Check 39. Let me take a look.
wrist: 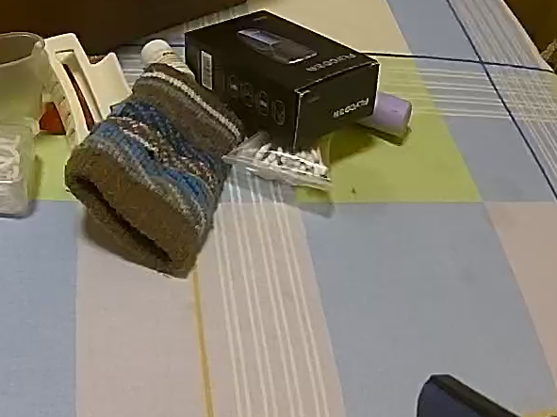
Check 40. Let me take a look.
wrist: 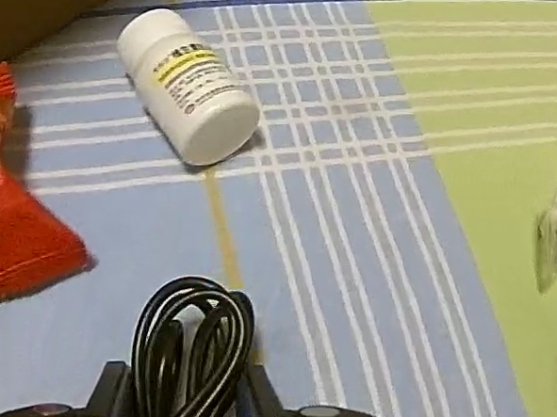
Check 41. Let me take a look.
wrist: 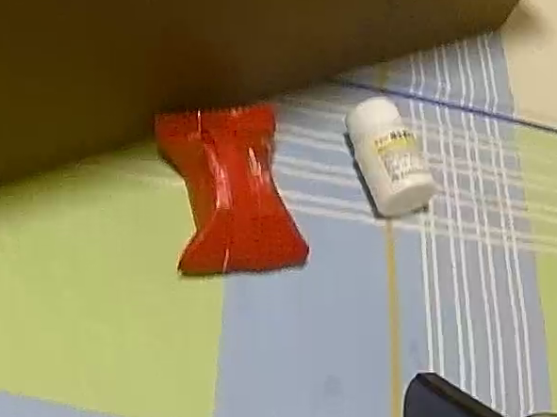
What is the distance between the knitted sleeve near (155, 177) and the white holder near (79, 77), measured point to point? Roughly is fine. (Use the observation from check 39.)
11cm

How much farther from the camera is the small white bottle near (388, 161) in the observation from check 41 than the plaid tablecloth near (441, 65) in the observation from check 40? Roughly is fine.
4cm

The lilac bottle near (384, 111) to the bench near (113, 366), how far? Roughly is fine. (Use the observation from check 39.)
28cm

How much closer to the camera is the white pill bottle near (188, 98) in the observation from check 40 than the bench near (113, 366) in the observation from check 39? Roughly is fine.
17cm

